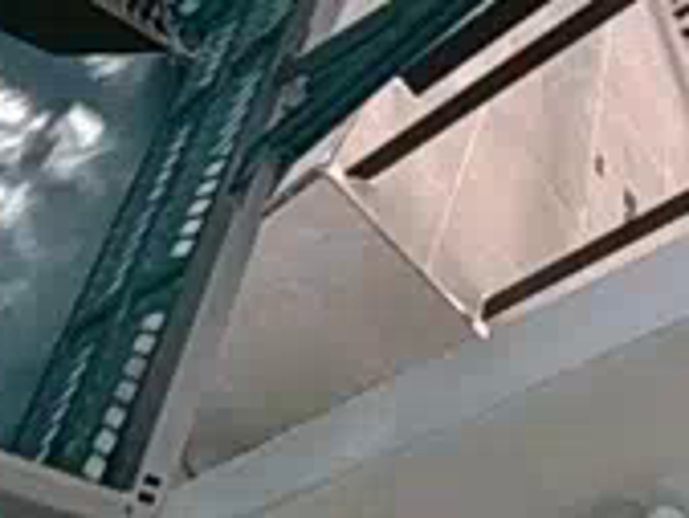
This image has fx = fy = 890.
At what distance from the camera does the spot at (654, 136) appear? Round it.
~241cm
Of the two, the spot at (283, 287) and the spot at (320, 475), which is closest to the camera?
the spot at (320, 475)
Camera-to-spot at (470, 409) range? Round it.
~26cm
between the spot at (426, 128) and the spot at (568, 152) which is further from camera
the spot at (568, 152)
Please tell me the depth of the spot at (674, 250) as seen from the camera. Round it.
~24cm
